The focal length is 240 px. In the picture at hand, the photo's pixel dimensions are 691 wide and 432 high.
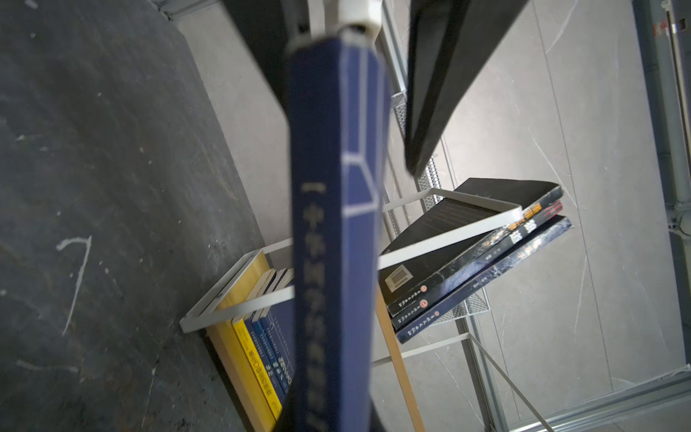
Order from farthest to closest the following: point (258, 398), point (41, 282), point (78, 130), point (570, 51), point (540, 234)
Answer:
point (570, 51) → point (258, 398) → point (540, 234) → point (78, 130) → point (41, 282)

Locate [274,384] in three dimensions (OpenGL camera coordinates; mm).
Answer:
(-65, -189, -291)

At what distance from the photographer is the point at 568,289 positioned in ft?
2.00

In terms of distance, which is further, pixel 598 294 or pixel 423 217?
pixel 598 294

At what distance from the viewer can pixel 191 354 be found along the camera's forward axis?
25.6 cm

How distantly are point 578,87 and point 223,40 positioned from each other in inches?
31.40

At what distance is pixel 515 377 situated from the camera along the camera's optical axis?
64.8cm

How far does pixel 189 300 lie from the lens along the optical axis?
27.8 centimetres

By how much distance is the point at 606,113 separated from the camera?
0.55 m

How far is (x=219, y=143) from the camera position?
0.50 meters

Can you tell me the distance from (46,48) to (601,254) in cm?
102.5

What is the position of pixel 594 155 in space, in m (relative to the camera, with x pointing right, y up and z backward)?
(0.616, 0.134, -0.563)

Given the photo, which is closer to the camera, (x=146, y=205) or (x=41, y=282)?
(x=41, y=282)

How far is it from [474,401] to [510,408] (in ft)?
0.33

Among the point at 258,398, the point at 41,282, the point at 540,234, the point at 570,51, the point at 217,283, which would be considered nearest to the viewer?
the point at 41,282

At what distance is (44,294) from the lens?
0.16 metres

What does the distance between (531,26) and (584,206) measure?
0.41 metres

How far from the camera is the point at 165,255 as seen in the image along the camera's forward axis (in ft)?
0.87

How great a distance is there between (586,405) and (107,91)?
1188mm

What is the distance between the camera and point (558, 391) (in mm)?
656

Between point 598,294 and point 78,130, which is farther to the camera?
point 598,294

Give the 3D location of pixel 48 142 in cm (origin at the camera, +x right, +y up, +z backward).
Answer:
(-21.9, 5.5, -18.8)

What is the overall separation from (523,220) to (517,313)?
521 millimetres
